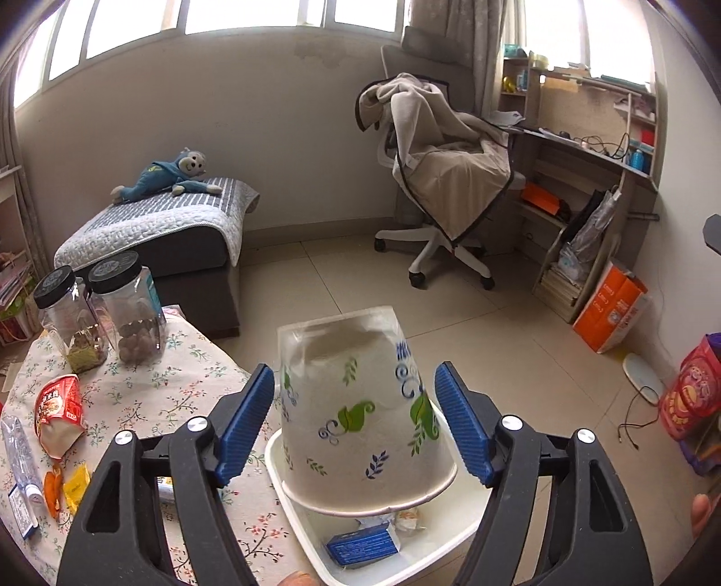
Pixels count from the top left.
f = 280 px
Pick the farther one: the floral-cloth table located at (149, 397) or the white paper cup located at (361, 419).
The floral-cloth table lies farther out.
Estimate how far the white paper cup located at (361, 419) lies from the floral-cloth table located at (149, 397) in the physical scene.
Close to 14.6 inches.
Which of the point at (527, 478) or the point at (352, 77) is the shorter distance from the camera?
The point at (527, 478) is closer.
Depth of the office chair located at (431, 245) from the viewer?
Maybe 43.4 inches.
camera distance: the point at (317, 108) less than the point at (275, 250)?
Yes
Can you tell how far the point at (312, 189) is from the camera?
I'd estimate 47.2 inches.
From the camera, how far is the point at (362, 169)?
Roughly 48.6 inches.
